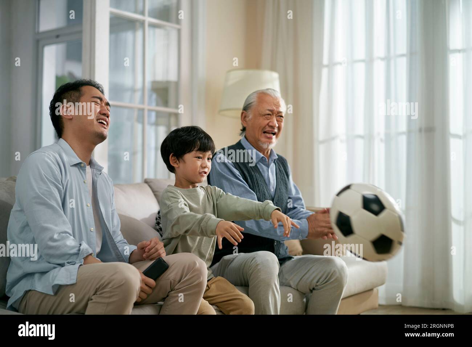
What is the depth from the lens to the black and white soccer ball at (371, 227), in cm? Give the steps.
Opposite edges: (367, 183), (367, 260)
Actual span across the view ≈ 26.1 cm
Span in pixels = 260 − 183 = 77 px
Focal length ≈ 470 px
Depth = focal length × actual span ÷ span in pixels = 470 × 26.1 ÷ 77 = 159.3 cm
